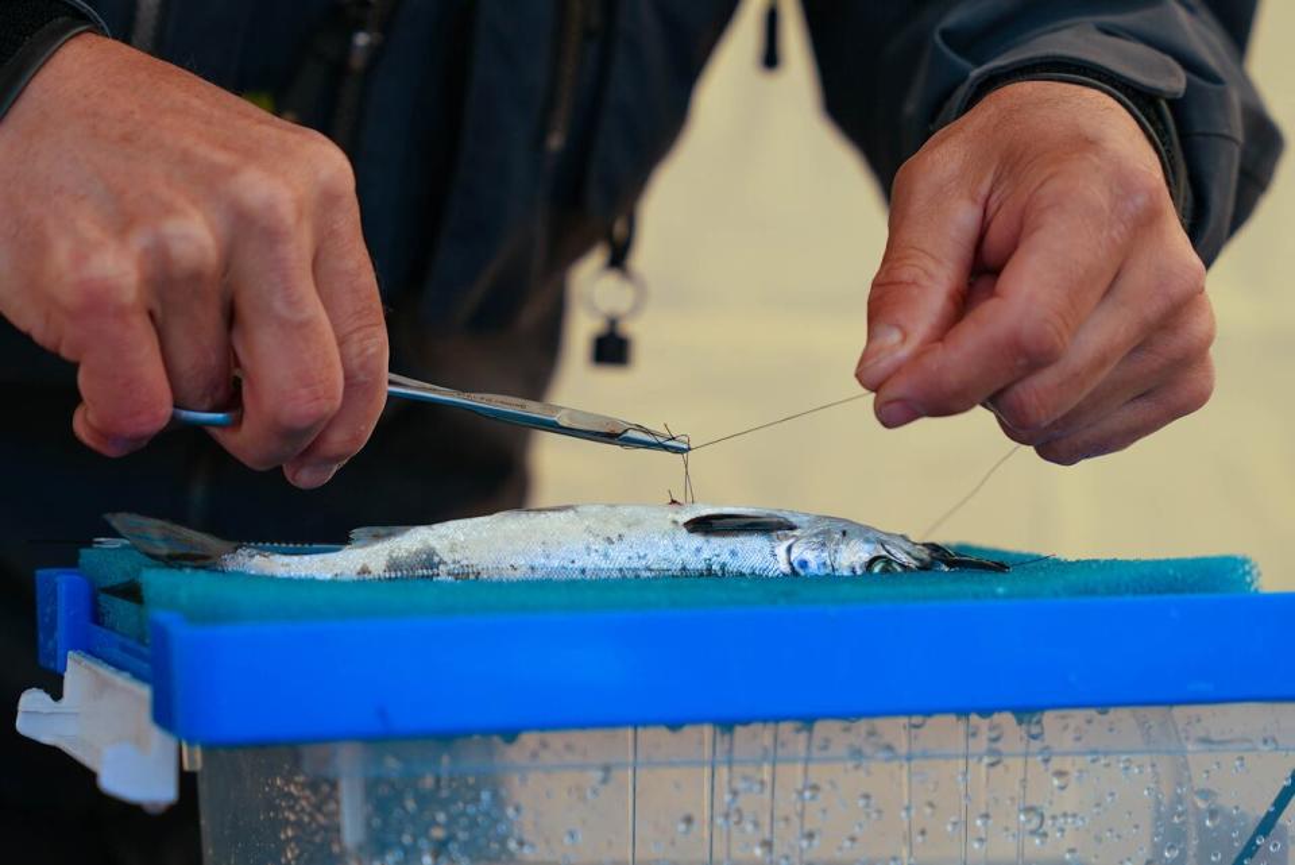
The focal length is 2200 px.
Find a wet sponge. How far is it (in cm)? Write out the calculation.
Pixel: (340, 602)
Endpoints: (97, 594), (1255, 578)
Span in pixels = sqrt((1255 - 97)**2 + (594 - 578)**2) = 1158 px
True span ~ 30.0 cm
Distance from the camera = focal length * true span / span in pixels = 2200 * 30.0 / 1158 = 57.0 cm
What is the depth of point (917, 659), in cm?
54.1
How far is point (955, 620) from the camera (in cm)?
54.2
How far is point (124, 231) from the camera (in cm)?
59.6
